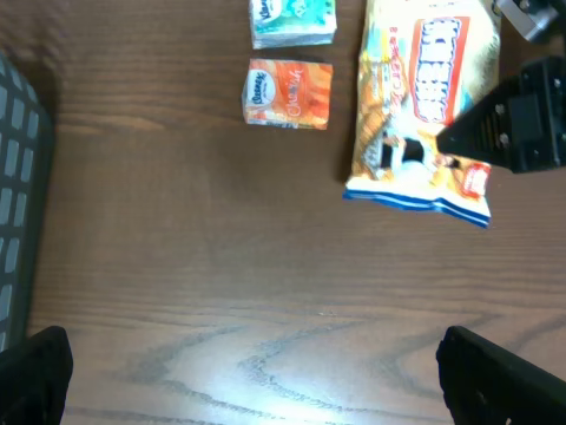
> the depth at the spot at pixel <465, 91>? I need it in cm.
The spot at pixel <465, 91> sits about 32.4 centimeters away.
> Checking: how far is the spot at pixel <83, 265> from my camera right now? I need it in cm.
33.2 centimeters, roughly.
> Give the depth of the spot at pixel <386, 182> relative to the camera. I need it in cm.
32.7 centimeters.
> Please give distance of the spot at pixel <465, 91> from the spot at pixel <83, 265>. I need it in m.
Straight line: 0.360 meters.
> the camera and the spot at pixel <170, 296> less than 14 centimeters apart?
No.
